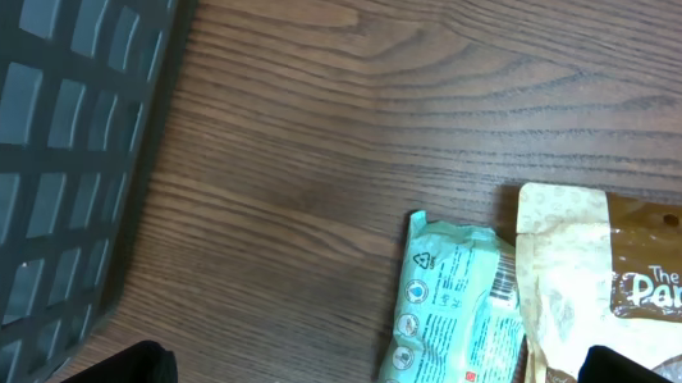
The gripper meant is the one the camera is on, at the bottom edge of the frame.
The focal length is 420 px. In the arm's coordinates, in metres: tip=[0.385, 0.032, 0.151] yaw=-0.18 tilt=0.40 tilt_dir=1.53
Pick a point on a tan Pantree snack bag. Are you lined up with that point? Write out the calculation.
Tan Pantree snack bag: at (649, 277)
Where the gripper would land: (384, 260)
Error right in the picture ≈ 0.126 m
Error up in the picture ≈ 0.003 m
Picture right, in the arm's axes = (cos(yaw), sin(yaw)) = (cos(-0.18), sin(-0.18)) = (0.984, -0.179)
Picture up, in the arm's axes = (-sin(yaw), cos(yaw)) = (0.179, 0.984)
Move = error right × picture right + error up × picture up = 0.126 × (0.984, -0.179) + 0.003 × (0.179, 0.984) = (0.125, -0.020) m
Goal = tip + move = (0.385, 0.032) + (0.125, -0.020) = (0.510, 0.012) m
Distance to move = √(0.125² + (-0.020)²) = 0.127 m
Lined up (within 0.02 m)? 0.127 ≥ 0.02, so no
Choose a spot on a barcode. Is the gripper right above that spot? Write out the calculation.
Barcode: at (504, 292)
Where the gripper would land: (384, 260)
Error right in the picture ≈ 0.066 m
Error up in the picture ≈ -0.013 m
Picture right, in the arm's axes = (cos(yaw), sin(yaw)) = (cos(-0.18), sin(-0.18)) = (0.984, -0.179)
Picture up, in the arm's axes = (-sin(yaw), cos(yaw)) = (0.179, 0.984)
Move = error right × picture right + error up × picture up = 0.066 × (0.984, -0.179) + (-0.013) × (0.179, 0.984) = (0.063, -0.025) m
Goal = tip + move = (0.385, 0.032) + (0.063, -0.025) = (0.448, 0.007) m
Distance to move = √(0.063² + (-0.025)²) = 0.068 m
Lined up (within 0.02 m)? 0.068 ≥ 0.02, so no
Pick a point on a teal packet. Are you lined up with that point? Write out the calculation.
Teal packet: at (451, 360)
Where the gripper would land: (384, 260)
Error right in the picture ≈ 0.038 m
Error up in the picture ≈ -0.050 m
Picture right, in the arm's axes = (cos(yaw), sin(yaw)) = (cos(-0.18), sin(-0.18)) = (0.984, -0.179)
Picture up, in the arm's axes = (-sin(yaw), cos(yaw)) = (0.179, 0.984)
Move = error right × picture right + error up × picture up = 0.038 × (0.984, -0.179) + (-0.050) × (0.179, 0.984) = (0.028, -0.056) m
Goal = tip + move = (0.385, 0.032) + (0.028, -0.056) = (0.413, -0.024) m
Distance to move = √(0.028² + (-0.056)²) = 0.063 m
Lined up (within 0.02 m)? 0.063 ≥ 0.02, so no
